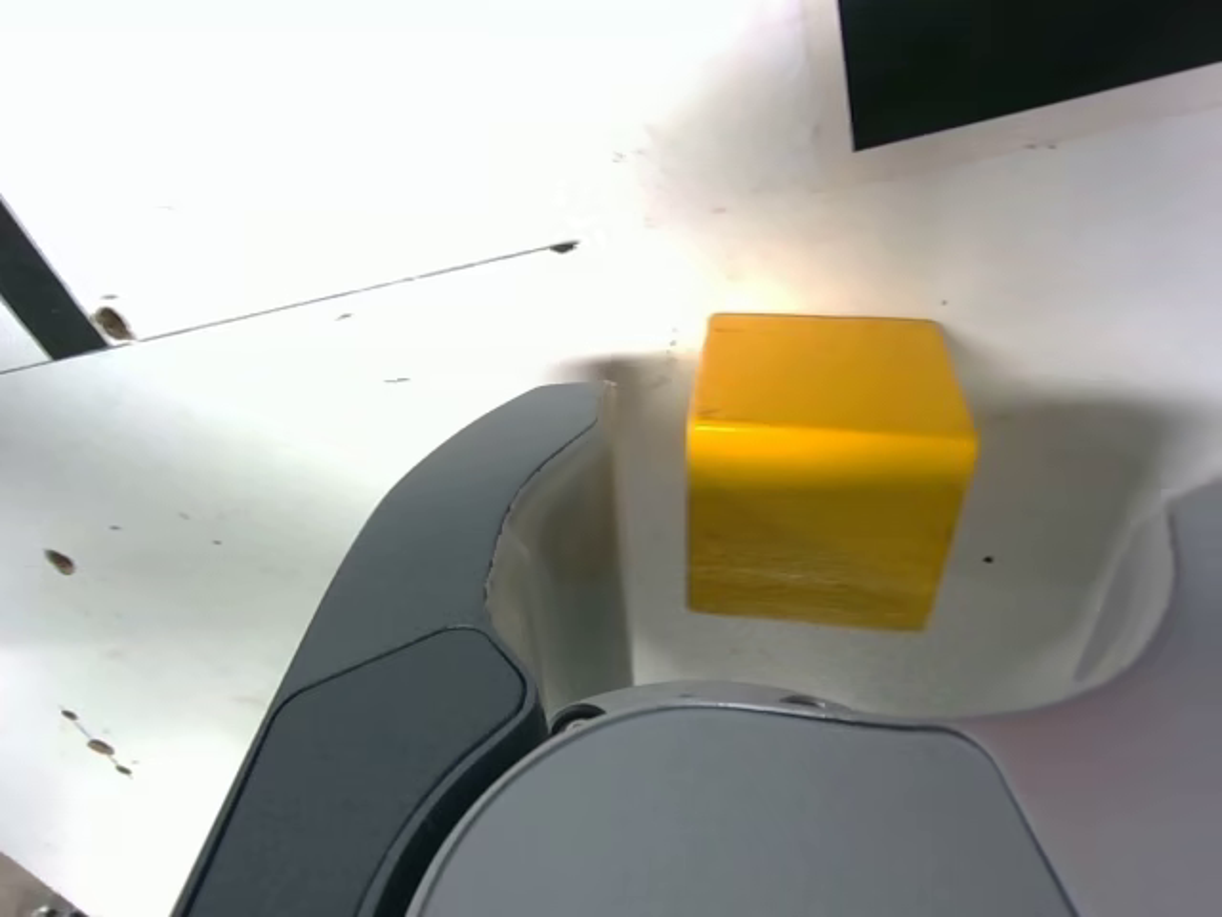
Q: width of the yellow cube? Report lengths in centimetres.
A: 4.1 centimetres
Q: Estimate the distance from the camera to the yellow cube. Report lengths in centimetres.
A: 11.0 centimetres
